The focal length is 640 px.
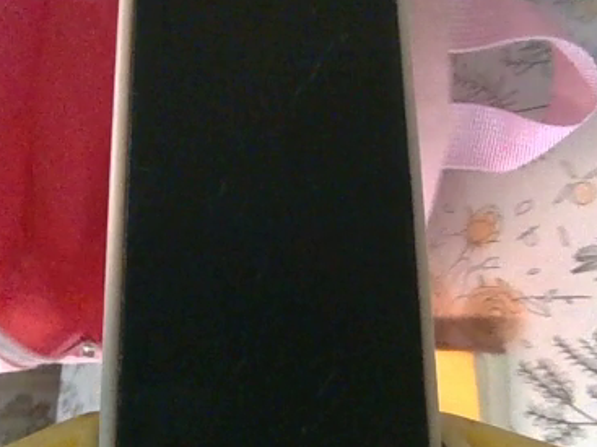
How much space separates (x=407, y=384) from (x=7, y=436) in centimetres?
77.1

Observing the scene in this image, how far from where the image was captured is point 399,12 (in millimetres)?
87

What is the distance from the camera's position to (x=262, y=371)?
0.074 metres

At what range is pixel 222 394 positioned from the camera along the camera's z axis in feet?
0.240

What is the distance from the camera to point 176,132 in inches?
3.07

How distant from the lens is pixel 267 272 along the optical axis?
77 mm

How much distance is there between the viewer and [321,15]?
3.32 inches

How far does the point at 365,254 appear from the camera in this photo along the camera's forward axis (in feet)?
0.260

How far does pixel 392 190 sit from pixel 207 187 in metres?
0.023

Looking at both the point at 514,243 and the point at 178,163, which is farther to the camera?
the point at 514,243

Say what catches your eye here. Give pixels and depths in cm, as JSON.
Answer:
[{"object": "dark book", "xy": [267, 220], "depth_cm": 7.8}]

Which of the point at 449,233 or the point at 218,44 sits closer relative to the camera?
the point at 218,44

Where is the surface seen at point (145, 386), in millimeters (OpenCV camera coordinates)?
(-18, 19, 72)

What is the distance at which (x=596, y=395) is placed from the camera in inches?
9.62

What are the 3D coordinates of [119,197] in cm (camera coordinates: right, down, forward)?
(-2.2, -0.3, 7.6)

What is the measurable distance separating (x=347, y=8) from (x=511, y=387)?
0.226 m

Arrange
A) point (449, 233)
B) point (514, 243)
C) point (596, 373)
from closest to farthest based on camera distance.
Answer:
point (596, 373), point (514, 243), point (449, 233)

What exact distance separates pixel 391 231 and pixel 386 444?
2.5 centimetres
